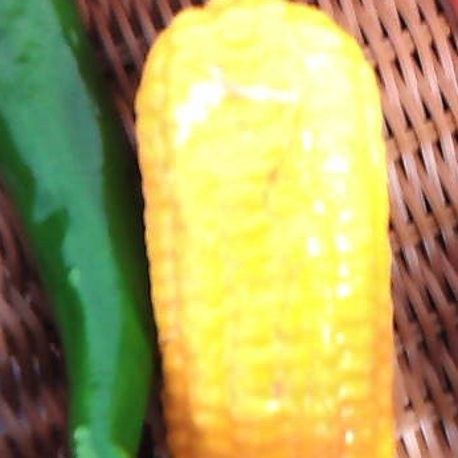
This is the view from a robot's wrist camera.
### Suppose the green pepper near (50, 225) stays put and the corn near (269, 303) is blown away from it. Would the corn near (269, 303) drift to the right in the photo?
yes

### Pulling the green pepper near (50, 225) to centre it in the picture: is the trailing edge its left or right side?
left

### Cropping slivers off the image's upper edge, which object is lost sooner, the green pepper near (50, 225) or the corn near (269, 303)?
the green pepper

